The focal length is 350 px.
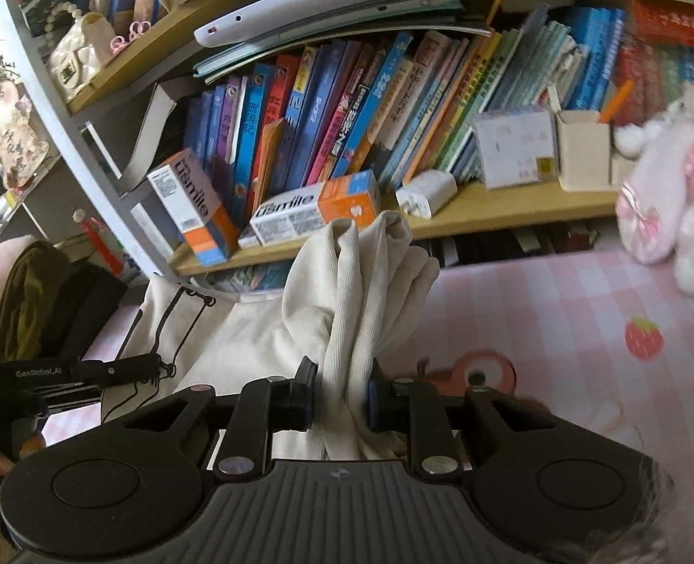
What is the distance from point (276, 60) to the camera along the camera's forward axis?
31.0 cm

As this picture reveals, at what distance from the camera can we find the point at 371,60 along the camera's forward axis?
0.28 metres

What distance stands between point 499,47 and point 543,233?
194 mm

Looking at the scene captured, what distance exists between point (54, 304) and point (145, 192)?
10.52 inches

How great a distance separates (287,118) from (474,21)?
0.23 meters

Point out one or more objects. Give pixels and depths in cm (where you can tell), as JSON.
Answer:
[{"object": "strawberry", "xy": [643, 337]}, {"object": "wooden shelf", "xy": [488, 210], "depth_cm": 31.7}]

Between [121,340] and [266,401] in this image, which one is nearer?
[266,401]

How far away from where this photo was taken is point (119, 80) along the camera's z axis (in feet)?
0.98

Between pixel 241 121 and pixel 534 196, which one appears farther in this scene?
pixel 241 121

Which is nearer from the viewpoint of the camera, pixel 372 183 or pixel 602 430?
pixel 602 430

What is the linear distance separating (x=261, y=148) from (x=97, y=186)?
0.23 metres

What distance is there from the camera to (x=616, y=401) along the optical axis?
0.17 metres

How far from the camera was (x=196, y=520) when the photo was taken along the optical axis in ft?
0.13

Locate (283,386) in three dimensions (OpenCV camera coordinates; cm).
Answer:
(-1.9, 3.1, 9.7)

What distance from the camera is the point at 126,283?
0.59 metres

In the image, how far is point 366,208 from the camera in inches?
13.91

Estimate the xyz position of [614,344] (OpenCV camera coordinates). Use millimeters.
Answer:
(206, 48, 204)

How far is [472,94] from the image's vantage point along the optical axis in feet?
0.97
